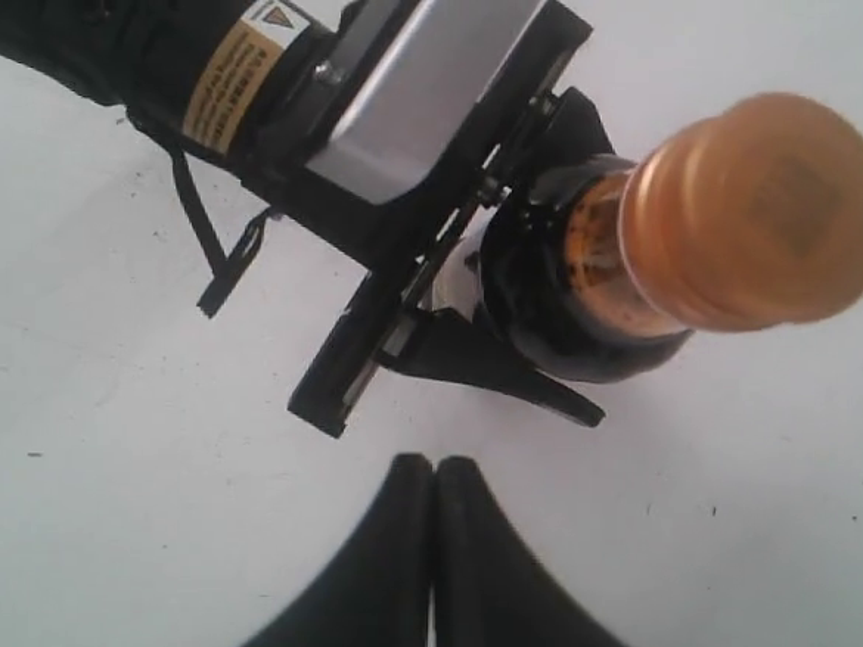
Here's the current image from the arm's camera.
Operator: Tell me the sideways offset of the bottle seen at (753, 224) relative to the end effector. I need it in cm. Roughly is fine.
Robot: right: 5 cm
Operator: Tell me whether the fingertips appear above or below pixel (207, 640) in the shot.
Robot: above
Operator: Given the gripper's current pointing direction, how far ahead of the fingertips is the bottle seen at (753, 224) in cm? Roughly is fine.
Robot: approx. 2 cm
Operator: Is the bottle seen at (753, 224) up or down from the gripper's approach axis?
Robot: up
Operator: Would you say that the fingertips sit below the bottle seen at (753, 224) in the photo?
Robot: yes
